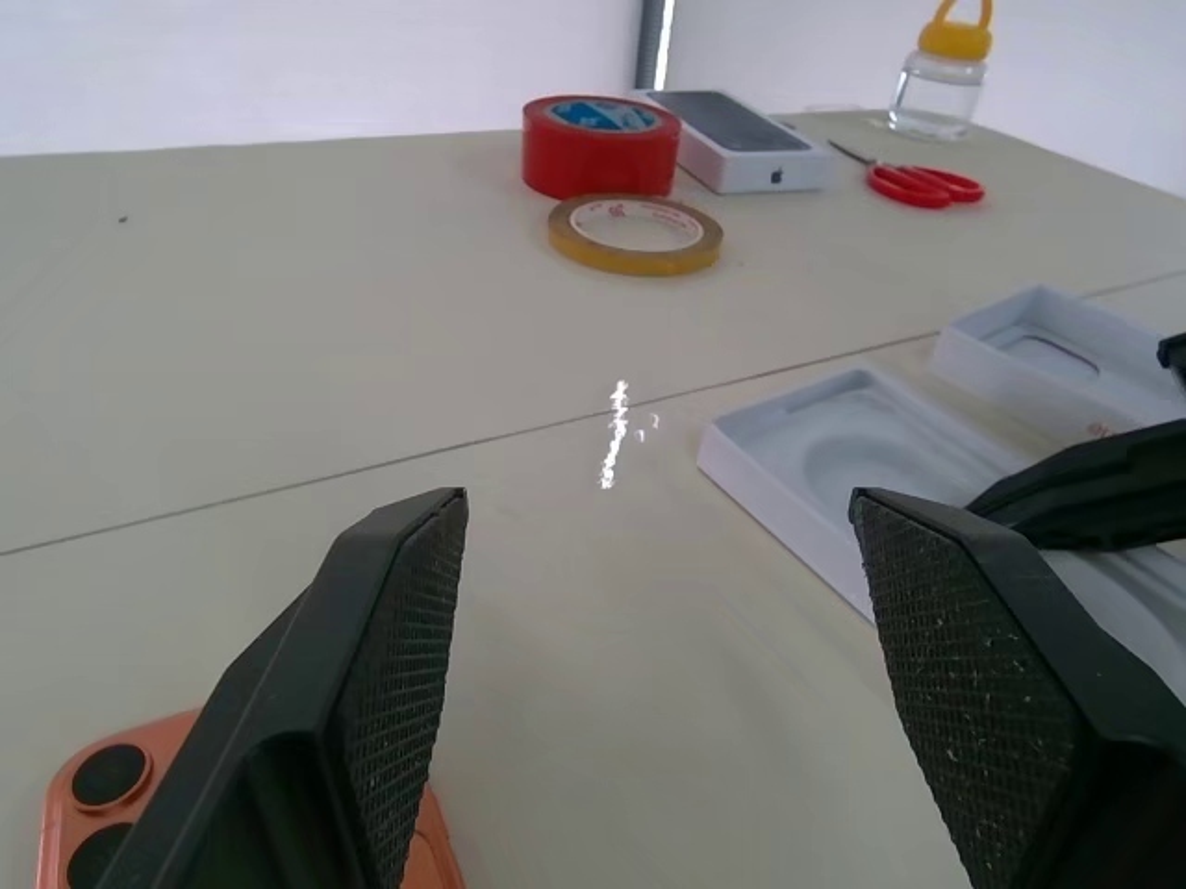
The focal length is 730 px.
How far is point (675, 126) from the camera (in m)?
0.508
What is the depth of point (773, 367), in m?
0.347
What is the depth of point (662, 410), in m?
0.311
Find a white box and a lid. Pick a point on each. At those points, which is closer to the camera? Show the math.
White box: at (1020, 365), depth ≈ 31.9 cm
Lid: at (946, 37), depth ≈ 66.5 cm
Compare the depths: 31.9 < 66.5
Answer: white box
